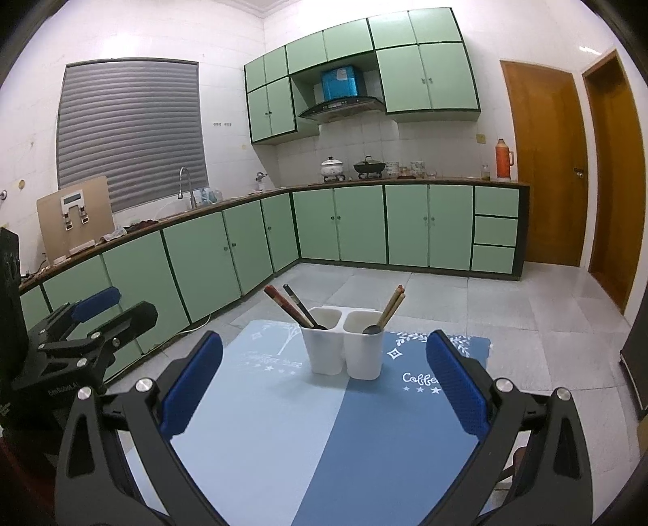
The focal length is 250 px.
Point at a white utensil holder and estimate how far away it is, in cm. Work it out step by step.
Pixel: (336, 346)
Opposite edges: (303, 339), (382, 345)
Apparent span = sqrt((382 - 303)^2 + (345 - 339)^2) = 79 px
Real span ≈ 14.1 cm
Distance from the camera = focal length * real span / apparent span = 250 * 14.1 / 79 = 44.6 cm
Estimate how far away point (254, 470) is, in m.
0.27
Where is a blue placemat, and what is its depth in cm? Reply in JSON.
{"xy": [282, 444], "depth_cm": 31.9}
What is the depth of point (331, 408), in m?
0.39
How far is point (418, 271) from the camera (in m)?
2.04
